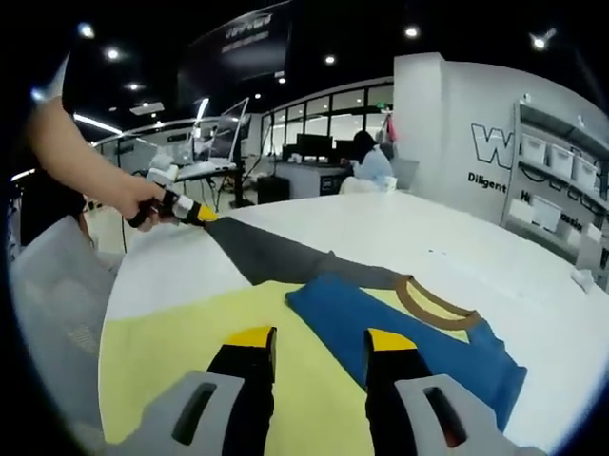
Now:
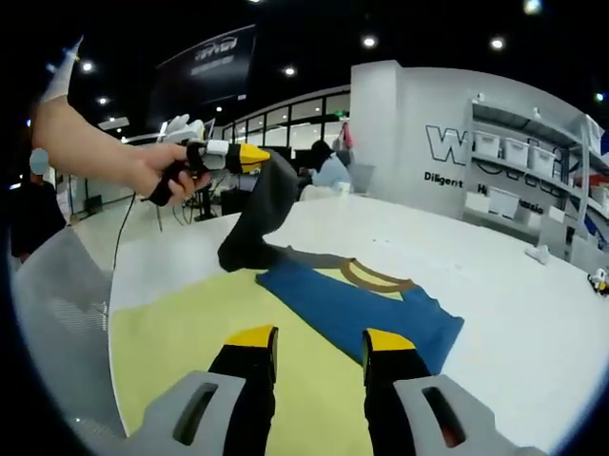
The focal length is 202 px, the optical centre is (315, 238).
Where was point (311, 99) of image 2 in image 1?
[353, 89]
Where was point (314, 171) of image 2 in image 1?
[356, 162]
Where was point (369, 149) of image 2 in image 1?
[413, 144]
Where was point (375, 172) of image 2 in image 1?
[418, 168]
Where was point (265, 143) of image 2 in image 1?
[305, 132]
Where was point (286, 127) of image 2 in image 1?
[327, 117]
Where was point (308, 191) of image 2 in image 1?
[349, 183]
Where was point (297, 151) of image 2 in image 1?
[338, 141]
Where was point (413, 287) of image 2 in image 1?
[479, 322]
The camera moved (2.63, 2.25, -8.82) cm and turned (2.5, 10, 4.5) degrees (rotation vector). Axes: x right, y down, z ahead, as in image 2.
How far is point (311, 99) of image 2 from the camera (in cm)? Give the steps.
Same point in image 1: (353, 89)
Lens distortion: too large to triangulate
Depth by eye ~ 353.0 cm
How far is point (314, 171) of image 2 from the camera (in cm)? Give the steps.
Same point in image 1: (356, 162)
Lens distortion: small
Corrected for the turn = (356, 162) rotated by (-2.5, -10, -4.5) degrees = (314, 172)
Parallax in y = 172 - 171 = 1 px, too small to triangulate
Depth by eye ~ 221.0 cm
